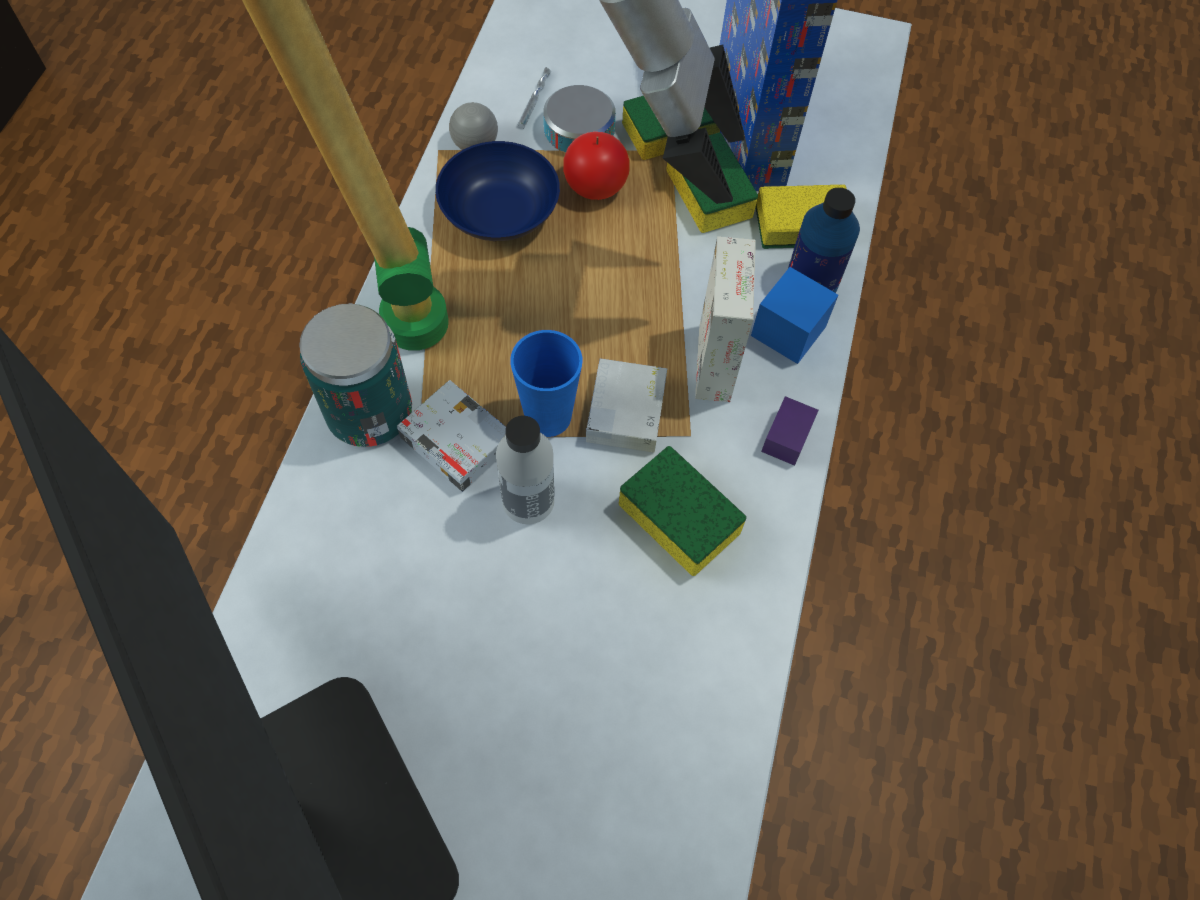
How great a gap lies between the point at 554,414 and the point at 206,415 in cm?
101.2

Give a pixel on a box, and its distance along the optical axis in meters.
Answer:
(453, 435), 1.028 meters

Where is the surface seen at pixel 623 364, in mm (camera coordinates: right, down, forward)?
(24, -88, 1071)

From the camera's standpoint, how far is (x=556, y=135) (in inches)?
47.71

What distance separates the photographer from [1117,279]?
6.517ft

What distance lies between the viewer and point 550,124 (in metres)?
1.210

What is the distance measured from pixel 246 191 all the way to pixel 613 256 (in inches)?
45.07

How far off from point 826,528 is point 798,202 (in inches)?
28.08

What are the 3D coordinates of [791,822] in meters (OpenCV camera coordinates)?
(0.279, 0.543, 1.520)

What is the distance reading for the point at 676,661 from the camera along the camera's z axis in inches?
37.77

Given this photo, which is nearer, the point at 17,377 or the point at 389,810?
the point at 17,377

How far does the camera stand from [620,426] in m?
1.038

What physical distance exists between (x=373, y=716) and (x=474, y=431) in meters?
0.287

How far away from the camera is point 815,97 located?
4.227 ft

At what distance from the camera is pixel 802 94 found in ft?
3.568

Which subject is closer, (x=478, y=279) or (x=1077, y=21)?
(x=478, y=279)

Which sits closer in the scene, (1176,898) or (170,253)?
(1176,898)

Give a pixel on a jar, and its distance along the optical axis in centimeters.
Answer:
[355, 374], 93.5 centimeters

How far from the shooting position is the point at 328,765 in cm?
89.9
